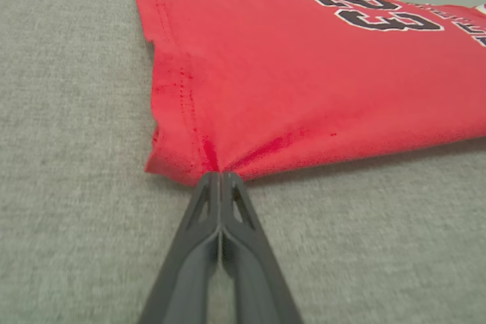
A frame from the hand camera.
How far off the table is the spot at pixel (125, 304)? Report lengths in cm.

0.0

